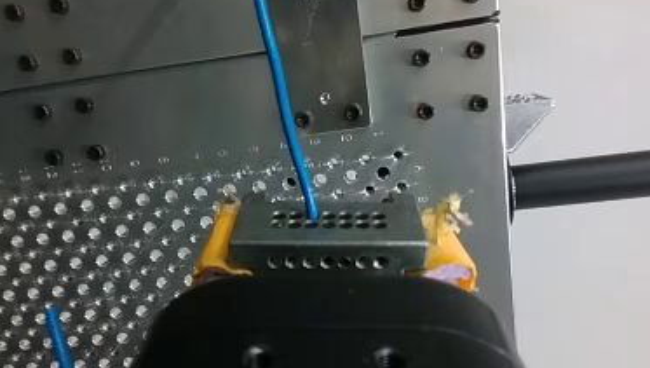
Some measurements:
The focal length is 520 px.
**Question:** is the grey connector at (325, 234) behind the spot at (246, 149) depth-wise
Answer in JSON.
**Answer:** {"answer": false}

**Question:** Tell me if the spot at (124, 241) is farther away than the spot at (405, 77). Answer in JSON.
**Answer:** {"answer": true}

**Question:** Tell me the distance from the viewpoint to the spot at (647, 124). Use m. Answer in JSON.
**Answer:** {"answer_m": 0.333}

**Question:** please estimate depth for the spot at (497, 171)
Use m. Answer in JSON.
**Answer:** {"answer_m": 0.317}

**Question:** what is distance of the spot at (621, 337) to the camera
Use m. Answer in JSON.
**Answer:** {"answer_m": 0.374}

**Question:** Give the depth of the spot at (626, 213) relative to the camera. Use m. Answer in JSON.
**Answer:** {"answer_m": 0.349}

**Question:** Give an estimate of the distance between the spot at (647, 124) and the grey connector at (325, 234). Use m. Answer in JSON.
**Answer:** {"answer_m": 0.304}

